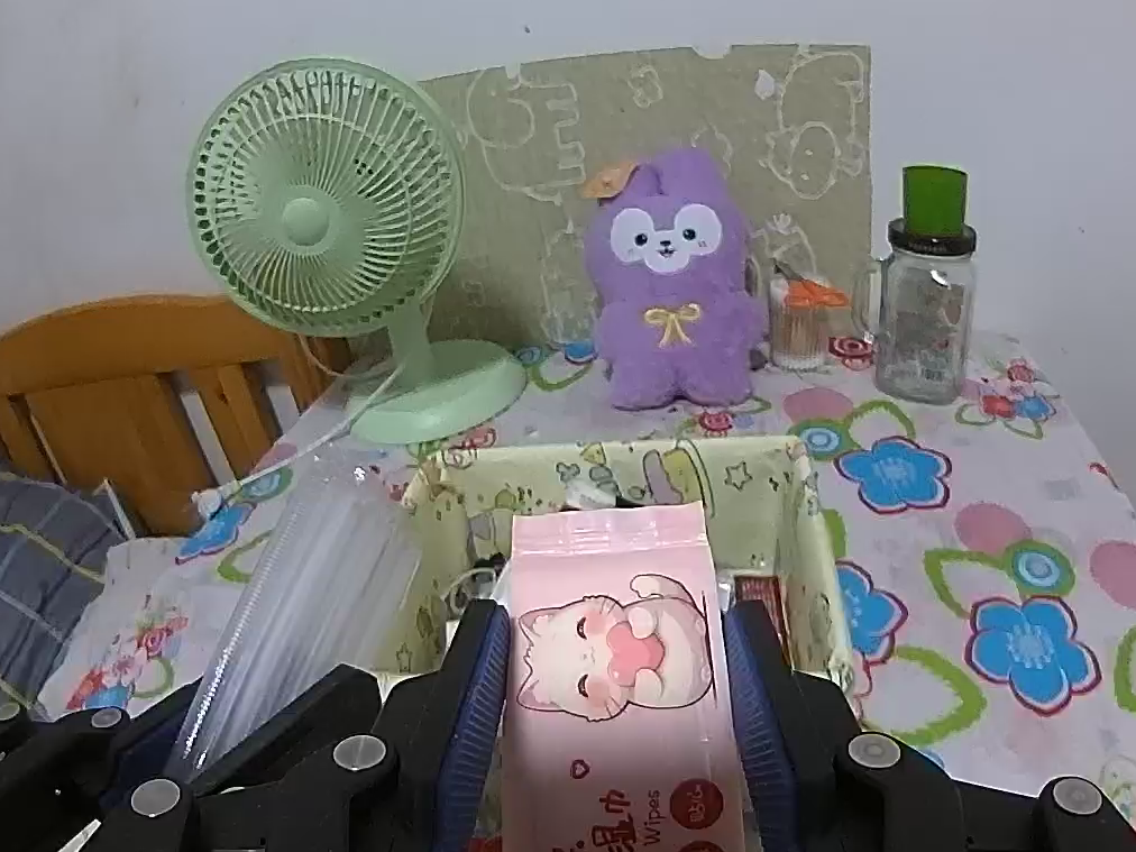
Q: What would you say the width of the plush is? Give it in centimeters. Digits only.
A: 12.4
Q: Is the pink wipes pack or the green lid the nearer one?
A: pink wipes pack
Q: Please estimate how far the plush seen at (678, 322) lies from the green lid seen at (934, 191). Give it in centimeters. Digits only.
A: 22.6
